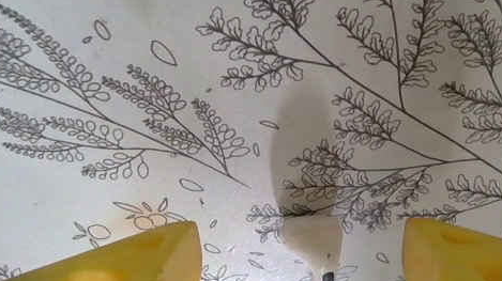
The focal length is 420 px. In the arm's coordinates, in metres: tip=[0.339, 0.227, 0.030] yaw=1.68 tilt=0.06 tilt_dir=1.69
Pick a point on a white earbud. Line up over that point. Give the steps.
White earbud: at (312, 236)
Going straight down, the gripper lands at: (297, 187)
Error right in the picture: about 0.004 m
Error up in the picture: about -0.013 m
Picture right, in the arm's axes = (cos(yaw), sin(yaw)) = (cos(1.68), sin(1.68)) = (-0.109, 0.994)
Picture up, in the arm's axes = (-sin(yaw), cos(yaw)) = (-0.994, -0.109)
Move = error right * picture right + error up * picture up = 0.004 * (-0.109, 0.994) + (-0.013) * (-0.994, -0.109) = (0.012, 0.005) m
Goal = tip + move = (0.339, 0.227) + (0.012, 0.005) = (0.351, 0.232) m
Length of the move = sqrt(0.012^2 + 0.005^2) = 0.013 m
Lined up to begin with (within 0.02 m)? 0.013 < 0.02, so yes
